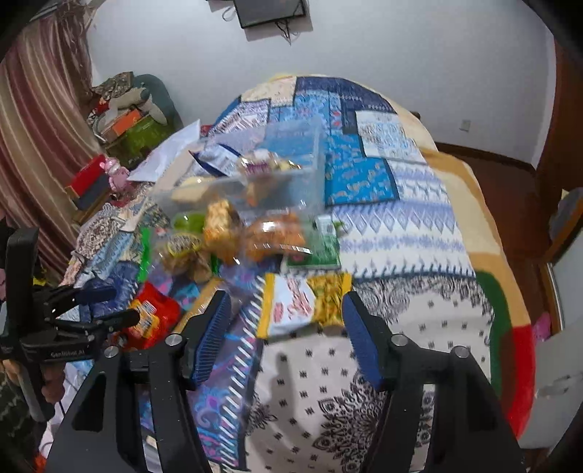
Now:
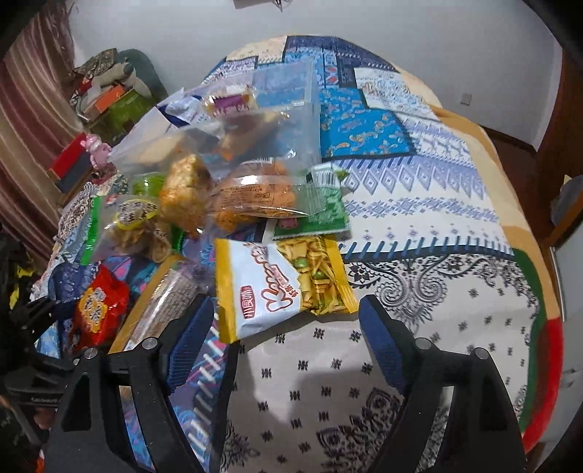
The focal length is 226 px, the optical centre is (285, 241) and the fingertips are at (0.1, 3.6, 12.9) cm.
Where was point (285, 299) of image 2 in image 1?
[302, 313]
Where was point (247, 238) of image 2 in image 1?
[270, 267]
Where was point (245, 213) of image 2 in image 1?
[270, 250]
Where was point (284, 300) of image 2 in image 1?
[301, 313]
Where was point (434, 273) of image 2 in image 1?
[401, 290]
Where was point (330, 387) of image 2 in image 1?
[327, 368]
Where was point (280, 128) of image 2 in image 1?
[292, 180]
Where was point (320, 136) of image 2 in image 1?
[325, 185]
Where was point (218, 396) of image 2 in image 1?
[248, 377]
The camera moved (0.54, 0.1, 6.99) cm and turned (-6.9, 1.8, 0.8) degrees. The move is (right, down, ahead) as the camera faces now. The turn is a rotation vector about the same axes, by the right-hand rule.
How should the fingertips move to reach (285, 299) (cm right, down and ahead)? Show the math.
In image 1: (302, 313)
Lens distortion: too large to triangulate
Depth by eye ~ 12.3 cm
Right of the camera = (x - centre x) * depth / focal length = (285 - 285) * 12.3 / 226 = 0.0 cm
Down from the camera = (y - centre y) * depth / focal length = (299 - 241) * 12.3 / 226 = 3.2 cm
From the fingertips = (right, down, depth) - fingertips = (0.0, 3.2, 12.3) - (0.1, 3.6, 12.9) = (-0.1, -0.4, -0.6) cm
Would closing now pinch that exact spot? yes
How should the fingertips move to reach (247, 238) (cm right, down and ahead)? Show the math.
In image 1: (270, 267)
Lens distortion: small
With the camera's turn undone = (270, 267) rotated by (6.9, -1.8, -0.8) degrees = (263, 240)
Parallax in x = 263 - 247 = 16 px
Pixels from centre = 263 - 285 = -22 px
Depth = (focal length * move right - pixels from centre * move ahead) / parallax = (226 * 0.54 - (-22) * 6.99) / 16 = (122.04 - (-153.78)) / 16 = 275.82 / 16 = 17.2 cm
Right of the camera = (x - centre x) * depth / focal length = (247 - 285) * 17.2 / 226 = -2.9 cm
Down from the camera = (y - centre y) * depth / focal length = (238 - 241) * 17.2 / 226 = -0.2 cm
From the fingertips = (right, down, depth) - fingertips = (-2.9, -0.2, 17.2) - (0.1, 3.6, 12.9) = (-3.0, -3.8, 4.3) cm
Would closing now pinch that exact spot? no
